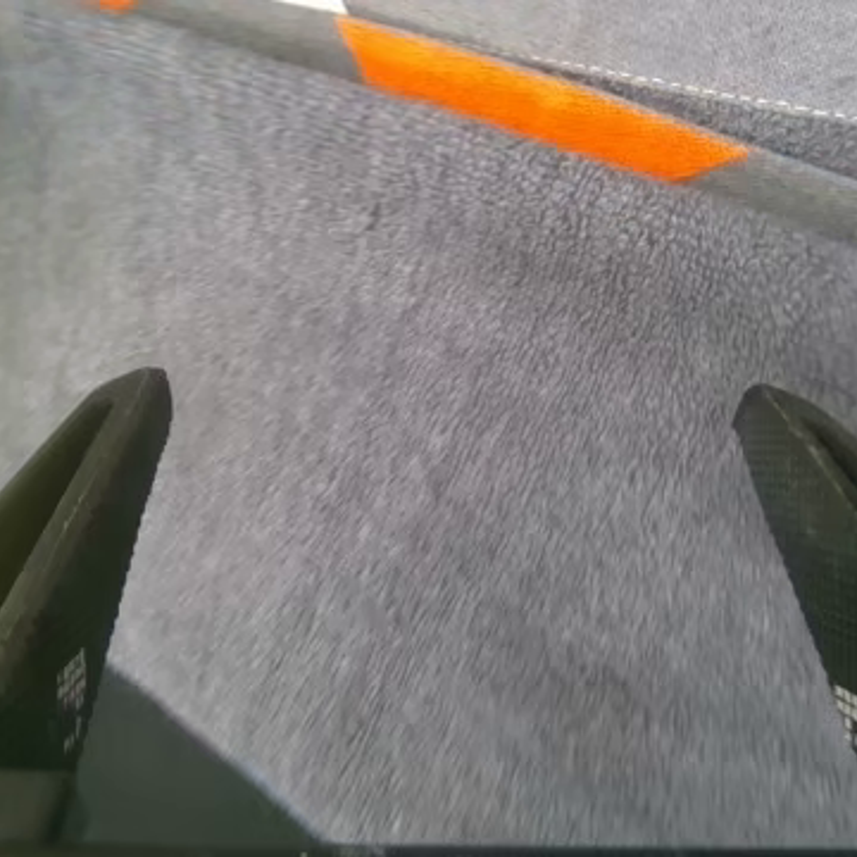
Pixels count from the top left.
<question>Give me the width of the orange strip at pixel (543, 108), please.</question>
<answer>1.2 cm</answer>
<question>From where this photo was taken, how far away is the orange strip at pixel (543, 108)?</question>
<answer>15.9 cm</answer>
